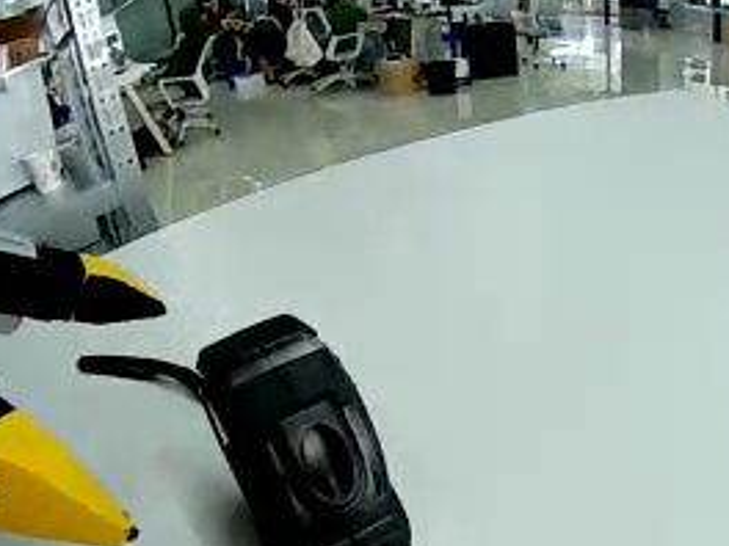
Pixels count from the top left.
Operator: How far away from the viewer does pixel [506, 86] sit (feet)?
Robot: 15 feet
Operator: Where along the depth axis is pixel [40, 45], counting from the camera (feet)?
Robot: 3 feet
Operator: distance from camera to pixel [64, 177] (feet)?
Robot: 4 feet
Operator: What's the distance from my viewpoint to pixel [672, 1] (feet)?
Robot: 17 feet
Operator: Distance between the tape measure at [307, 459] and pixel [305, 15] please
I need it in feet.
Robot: 19 feet
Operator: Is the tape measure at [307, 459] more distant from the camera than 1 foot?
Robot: No
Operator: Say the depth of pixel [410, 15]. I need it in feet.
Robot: 16 feet
